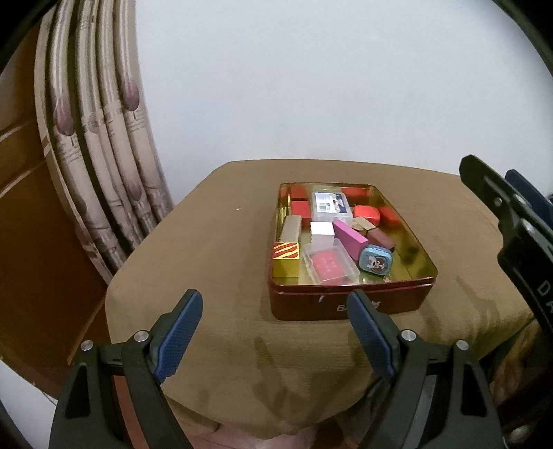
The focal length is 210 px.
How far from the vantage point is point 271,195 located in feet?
1.519

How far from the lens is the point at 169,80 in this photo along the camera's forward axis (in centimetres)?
52.2

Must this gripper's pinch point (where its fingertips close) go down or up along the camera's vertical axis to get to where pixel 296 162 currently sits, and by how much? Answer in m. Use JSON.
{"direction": "up", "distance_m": 0.243}

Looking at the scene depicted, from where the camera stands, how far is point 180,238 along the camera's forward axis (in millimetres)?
342

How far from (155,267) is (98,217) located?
419mm

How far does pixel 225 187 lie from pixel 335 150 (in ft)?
1.157

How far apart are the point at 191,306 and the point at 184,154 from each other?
2.419 feet

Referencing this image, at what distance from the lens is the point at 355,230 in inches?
11.21

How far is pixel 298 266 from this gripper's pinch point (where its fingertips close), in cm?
11.3

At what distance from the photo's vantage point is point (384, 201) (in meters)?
0.292

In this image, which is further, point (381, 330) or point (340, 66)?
point (340, 66)

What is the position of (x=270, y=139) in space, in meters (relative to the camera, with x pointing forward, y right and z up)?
(0.624, -0.013, 0.285)

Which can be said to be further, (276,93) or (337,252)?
(276,93)

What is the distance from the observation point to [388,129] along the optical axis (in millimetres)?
515

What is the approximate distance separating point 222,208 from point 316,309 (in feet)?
0.966

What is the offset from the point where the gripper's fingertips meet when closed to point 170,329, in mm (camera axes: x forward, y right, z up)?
(-56, -44, -7)

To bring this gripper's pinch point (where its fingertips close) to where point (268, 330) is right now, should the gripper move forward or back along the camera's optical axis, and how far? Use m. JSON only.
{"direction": "forward", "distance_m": 0.083}

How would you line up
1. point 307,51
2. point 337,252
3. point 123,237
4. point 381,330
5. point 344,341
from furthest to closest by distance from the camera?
1. point 123,237
2. point 307,51
3. point 337,252
4. point 344,341
5. point 381,330

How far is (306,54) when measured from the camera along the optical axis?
436 millimetres

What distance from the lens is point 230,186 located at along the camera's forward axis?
509 mm

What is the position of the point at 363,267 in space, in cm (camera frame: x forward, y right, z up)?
(24.4, 11.0, -4.6)

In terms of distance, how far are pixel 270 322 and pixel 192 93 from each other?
70.2cm

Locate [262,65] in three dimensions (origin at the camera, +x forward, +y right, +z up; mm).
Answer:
(480, -35, 480)

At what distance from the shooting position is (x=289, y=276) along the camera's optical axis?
24.5 cm

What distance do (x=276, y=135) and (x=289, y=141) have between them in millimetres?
45

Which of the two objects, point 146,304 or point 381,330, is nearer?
point 381,330

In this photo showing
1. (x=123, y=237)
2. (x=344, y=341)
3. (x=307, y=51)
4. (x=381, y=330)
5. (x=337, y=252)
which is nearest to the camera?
(x=381, y=330)
